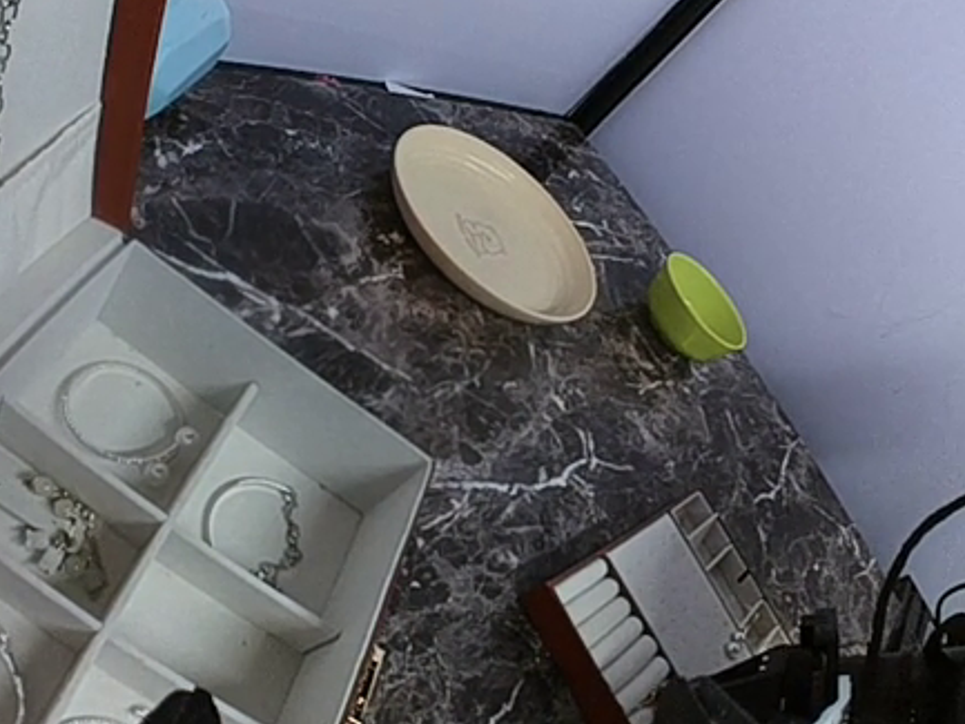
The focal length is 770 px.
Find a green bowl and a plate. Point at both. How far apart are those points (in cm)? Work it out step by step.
Green bowl: at (689, 312), depth ≈ 65.6 cm
Plate: at (475, 208), depth ≈ 62.3 cm
Offset across the image ≈ 21.2 cm
Depth offset = 65.6 - 62.3 = 3.3 cm
Total distance = √(offset across the image² + depth offset²) = √(21.2² + 3.3²) = 21.5 cm
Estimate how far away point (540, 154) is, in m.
0.795
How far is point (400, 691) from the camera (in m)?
0.323
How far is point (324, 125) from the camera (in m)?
0.573
